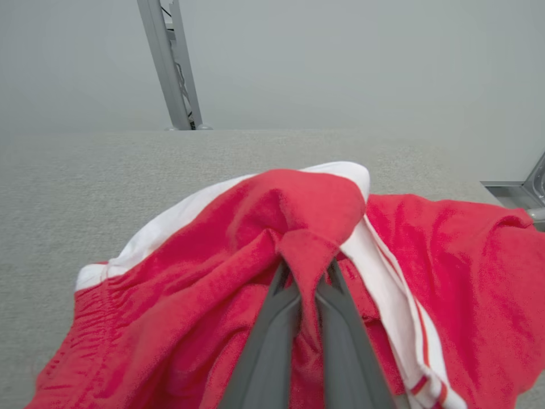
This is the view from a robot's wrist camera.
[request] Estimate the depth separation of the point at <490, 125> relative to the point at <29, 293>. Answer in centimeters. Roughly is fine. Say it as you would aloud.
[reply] Forty-six centimetres
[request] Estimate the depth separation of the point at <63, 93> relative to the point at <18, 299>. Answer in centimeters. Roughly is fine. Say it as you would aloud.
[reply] Thirty-nine centimetres
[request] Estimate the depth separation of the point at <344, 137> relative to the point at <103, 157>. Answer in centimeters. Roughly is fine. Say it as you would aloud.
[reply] Six centimetres
